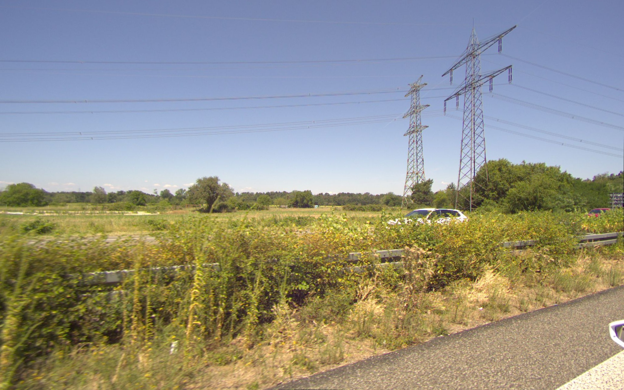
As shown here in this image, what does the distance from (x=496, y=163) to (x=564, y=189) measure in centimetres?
1769

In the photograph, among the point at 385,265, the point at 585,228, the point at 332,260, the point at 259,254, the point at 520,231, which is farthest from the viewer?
the point at 585,228

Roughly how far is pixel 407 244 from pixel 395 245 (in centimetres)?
24

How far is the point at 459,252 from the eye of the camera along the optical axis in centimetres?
568

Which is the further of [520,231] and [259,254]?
[520,231]

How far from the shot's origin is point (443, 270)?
4883 millimetres

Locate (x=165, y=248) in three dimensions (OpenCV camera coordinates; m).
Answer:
(-1.70, 0.55, 3.65)

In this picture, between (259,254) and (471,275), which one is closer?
(259,254)

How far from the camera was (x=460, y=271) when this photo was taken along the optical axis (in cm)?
548

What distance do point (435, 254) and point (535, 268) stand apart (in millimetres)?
2343

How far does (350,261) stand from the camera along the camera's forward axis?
179 inches

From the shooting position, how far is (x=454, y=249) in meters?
5.45

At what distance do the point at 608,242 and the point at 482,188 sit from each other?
70.8 metres

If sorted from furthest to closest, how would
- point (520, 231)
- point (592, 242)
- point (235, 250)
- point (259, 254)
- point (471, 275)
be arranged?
point (592, 242), point (520, 231), point (471, 275), point (259, 254), point (235, 250)

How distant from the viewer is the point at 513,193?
199ft

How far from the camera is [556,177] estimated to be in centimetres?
6373

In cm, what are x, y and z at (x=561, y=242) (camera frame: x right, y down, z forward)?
(523, 93, 677)

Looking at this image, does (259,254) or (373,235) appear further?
(373,235)

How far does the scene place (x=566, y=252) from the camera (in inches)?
290

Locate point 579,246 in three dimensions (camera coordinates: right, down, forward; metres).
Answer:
(6.64, 1.17, 8.00)

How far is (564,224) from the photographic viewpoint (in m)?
7.68

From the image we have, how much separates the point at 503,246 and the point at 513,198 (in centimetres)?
6364

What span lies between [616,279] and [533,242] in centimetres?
147
